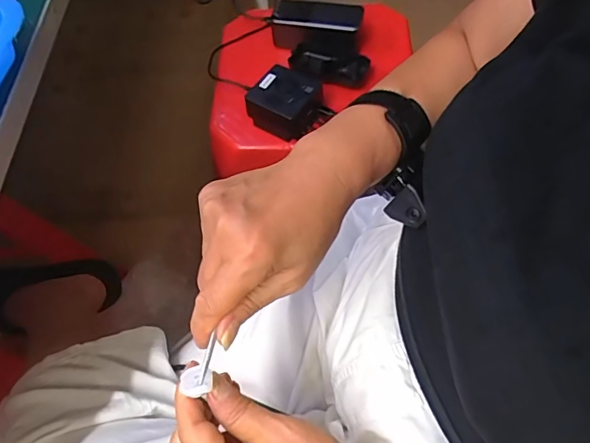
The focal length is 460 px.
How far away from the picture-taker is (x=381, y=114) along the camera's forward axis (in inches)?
12.91

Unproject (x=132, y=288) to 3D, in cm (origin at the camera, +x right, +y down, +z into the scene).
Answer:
(-30.7, 12.7, 86.9)

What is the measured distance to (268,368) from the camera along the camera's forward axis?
0.407 metres

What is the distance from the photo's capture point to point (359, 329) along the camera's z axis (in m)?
0.348

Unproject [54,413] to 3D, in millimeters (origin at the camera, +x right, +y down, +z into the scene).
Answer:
(-189, 151, 361)

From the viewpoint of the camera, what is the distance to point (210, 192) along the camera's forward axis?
0.284 meters

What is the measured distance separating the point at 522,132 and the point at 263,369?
0.283 metres

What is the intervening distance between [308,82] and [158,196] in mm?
639

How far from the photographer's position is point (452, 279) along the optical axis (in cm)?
26.2

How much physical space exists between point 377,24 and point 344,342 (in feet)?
1.687

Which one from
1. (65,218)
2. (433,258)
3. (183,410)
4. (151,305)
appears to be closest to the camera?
(183,410)

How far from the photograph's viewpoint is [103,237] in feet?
3.562

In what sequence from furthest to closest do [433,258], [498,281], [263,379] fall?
[263,379], [433,258], [498,281]

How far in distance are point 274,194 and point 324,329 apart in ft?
0.541

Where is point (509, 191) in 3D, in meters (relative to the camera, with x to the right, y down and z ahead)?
(0.115, -0.016, 0.247)

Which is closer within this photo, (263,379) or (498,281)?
(498,281)

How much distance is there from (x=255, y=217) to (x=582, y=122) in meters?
0.179

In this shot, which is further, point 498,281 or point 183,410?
point 183,410

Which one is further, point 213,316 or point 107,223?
point 107,223

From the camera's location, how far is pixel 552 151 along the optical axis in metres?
0.241

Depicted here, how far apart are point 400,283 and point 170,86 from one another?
2.993 feet

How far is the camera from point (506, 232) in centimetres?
23.8

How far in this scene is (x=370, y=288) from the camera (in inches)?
14.47
